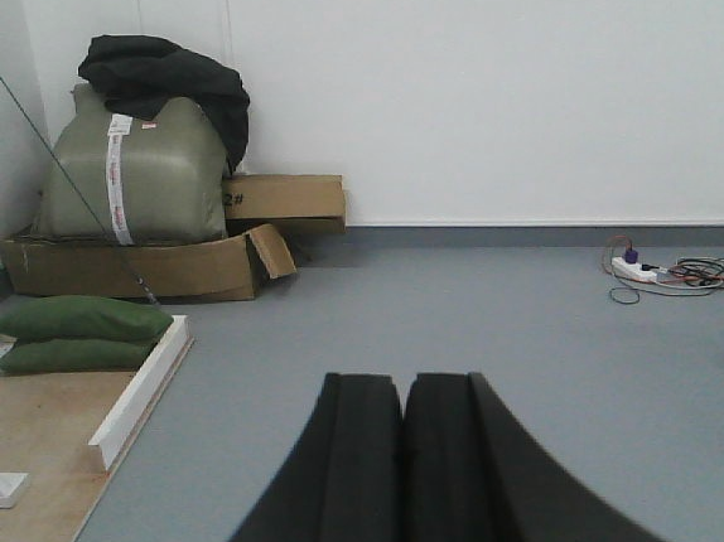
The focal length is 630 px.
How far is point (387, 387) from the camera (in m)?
0.137
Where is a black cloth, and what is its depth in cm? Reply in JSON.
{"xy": [139, 71], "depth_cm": 225.6}
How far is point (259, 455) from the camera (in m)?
1.499
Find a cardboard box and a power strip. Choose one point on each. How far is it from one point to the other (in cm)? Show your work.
Cardboard box: pixel (298, 203), depth ≈ 245.4 cm
Power strip: pixel (626, 270), depth ≈ 253.6 cm
Difference across the image ≈ 133.6 cm
Depth difference = 253.6 − 245.4 = 8.2 cm
Distance = √(difference across the image² + depth difference²) = √(133.6² + 8.2²) = 133.9 cm
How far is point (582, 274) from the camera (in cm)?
255.2
